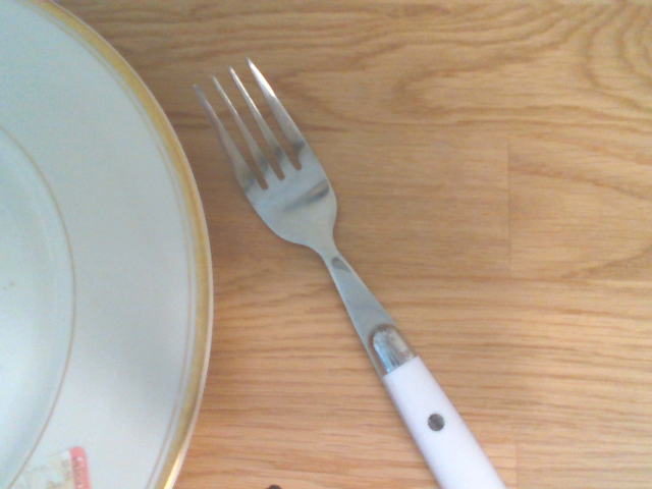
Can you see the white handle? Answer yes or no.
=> Yes.
